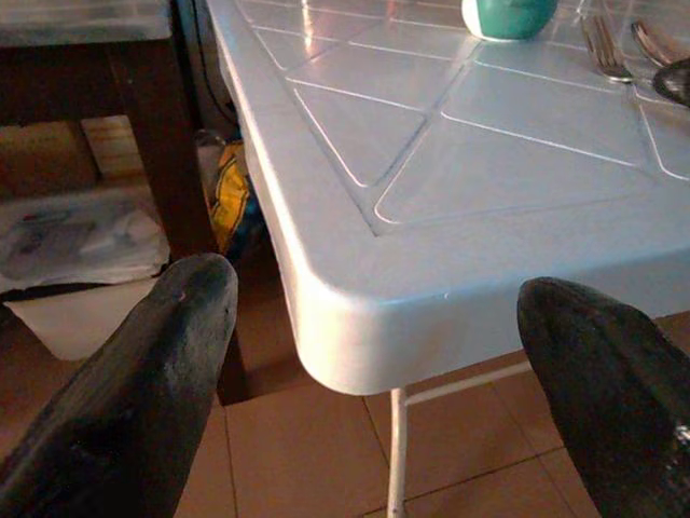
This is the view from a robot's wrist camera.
9 centimetres: is the spot at column 563, row 165 farther than that from the camera? Return a boolean.
Answer: True
In this picture, how far from the camera is the spot at column 428, row 246? Answer in centimetres.
Answer: Approximately 14.7 centimetres.
am i right that the spot at column 428, row 151 is further from camera than the spot at column 399, row 70
Return a boolean.
Answer: False
How far does the spot at column 256, row 433 lie from the point of view of this shot? Answer in centimetres.
Answer: Approximately 85.8 centimetres.
Tell me the distance between the spot at column 256, row 433 and the spot at column 428, row 246. Answer in centimetres.
Answer: Approximately 82.0 centimetres.
Determine the additional camera distance of the spot at column 110, row 245 over the spot at column 521, row 110. Answer in centimetres.
Answer: Approximately 62.3 centimetres.
So how far is the spot at column 110, row 245 from the spot at column 428, row 151? Answer in centimetres.
Answer: Approximately 84.2 centimetres.
